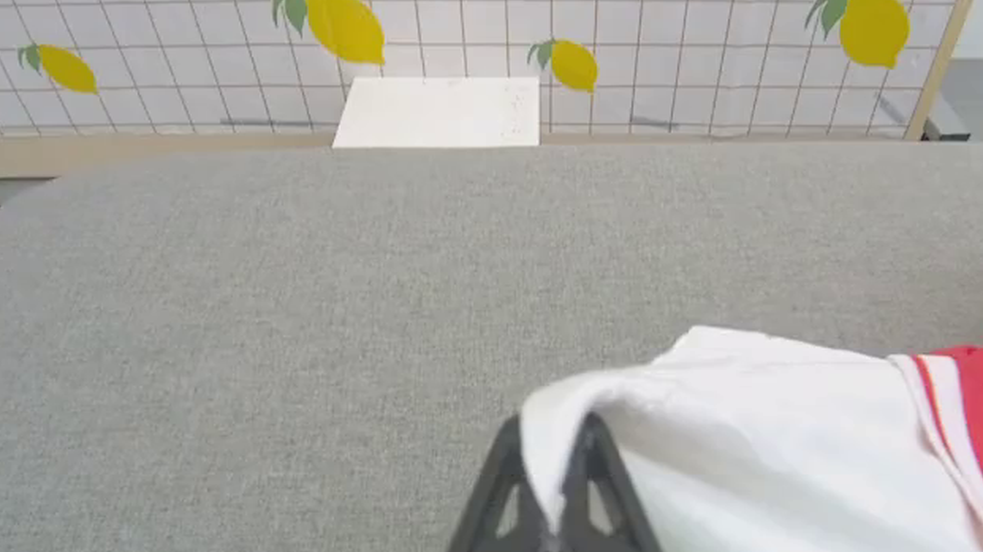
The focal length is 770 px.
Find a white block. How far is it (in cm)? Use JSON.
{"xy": [407, 113], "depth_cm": 87.9}
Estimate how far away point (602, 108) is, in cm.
95.1
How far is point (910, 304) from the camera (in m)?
0.335
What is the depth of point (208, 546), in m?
0.272
